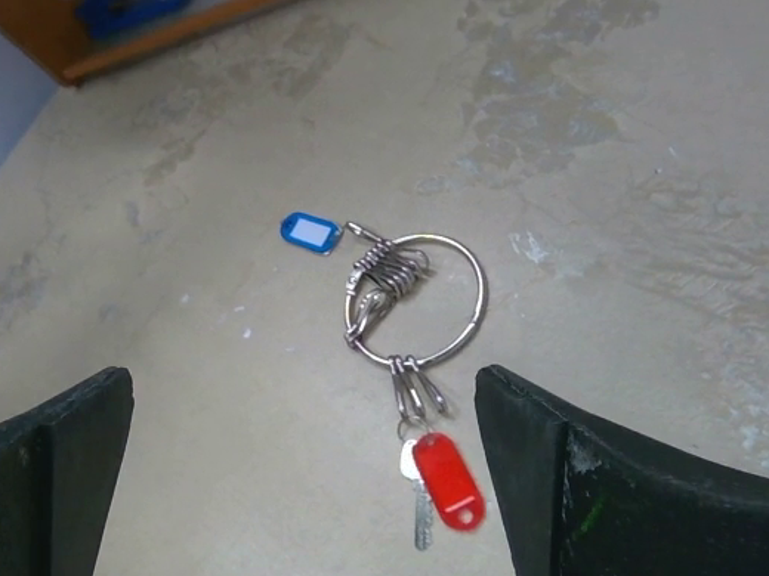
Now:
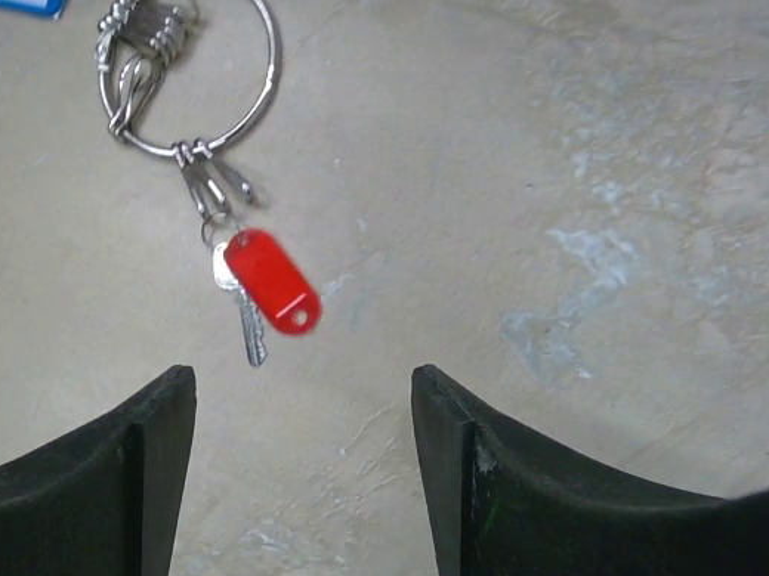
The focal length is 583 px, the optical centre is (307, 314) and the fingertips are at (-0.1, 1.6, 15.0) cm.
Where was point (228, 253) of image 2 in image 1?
[416, 449]
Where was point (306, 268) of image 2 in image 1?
[479, 475]
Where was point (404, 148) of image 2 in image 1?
[579, 392]
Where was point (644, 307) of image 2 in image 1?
out of view
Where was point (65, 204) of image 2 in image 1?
[300, 384]
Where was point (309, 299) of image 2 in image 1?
[477, 502]
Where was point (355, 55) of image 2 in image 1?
[547, 313]
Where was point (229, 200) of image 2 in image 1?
[424, 407]
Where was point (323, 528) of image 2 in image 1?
out of view
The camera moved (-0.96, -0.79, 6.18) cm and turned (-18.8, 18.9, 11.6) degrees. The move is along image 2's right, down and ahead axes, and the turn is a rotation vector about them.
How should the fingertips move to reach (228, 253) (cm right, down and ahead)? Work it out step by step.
In image 1: (416, 449)
Lens distortion: small
Corrected for the turn = (416, 449) rotated by (18.8, -18.9, -11.6) degrees = (226, 250)
Parallax in y = 250 − 253 = -3 px, too small to triangulate
Estimated depth ≈ 24.2 cm
Right of the camera = (x − centre x) × depth / focal length = (228 − 307) × 24.2 / 583 = -3.3 cm
Down from the camera = (y − centre y) × depth / focal length = (253 − 314) × 24.2 / 583 = -2.5 cm
From the fingertips = (right, down, depth) − fingertips = (-3.3, -2.5, 24.2) − (-0.1, 1.6, 15.0) = (-3.2, -4.1, 9.2) cm
Between the fingers? no
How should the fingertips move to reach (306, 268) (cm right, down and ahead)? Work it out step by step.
In image 1: (479, 475)
Lens distortion: small
Corrected for the turn = (479, 475) rotated by (18.8, -18.9, -11.6) degrees = (287, 261)
Parallax in x = 287 − 306 = -19 px
Pixels from centre = 287 − 307 = -20 px
Depth = (focal length × move right − pixels from centre × move ahead) / parallax = (583 × (-0.96) − (-20) × 6.18) / (-19) = (-559.68 − (-123.6)) / (-19) = -436.08 / (-19) = 23.0 cm
Right of the camera = (x − centre x) × depth / focal length = (306 − 307) × 23.0 / 583 = 0.0 cm
Down from the camera = (y − centre y) × depth / focal length = (268 − 314) × 23.0 / 583 = -1.8 cm
From the fingertips = (right, down, depth) − fingertips = (0.0, -1.8, 23.0) − (-0.1, 1.6, 15.0) = (0.1, -3.4, 8.0) cm
Between the fingers? no
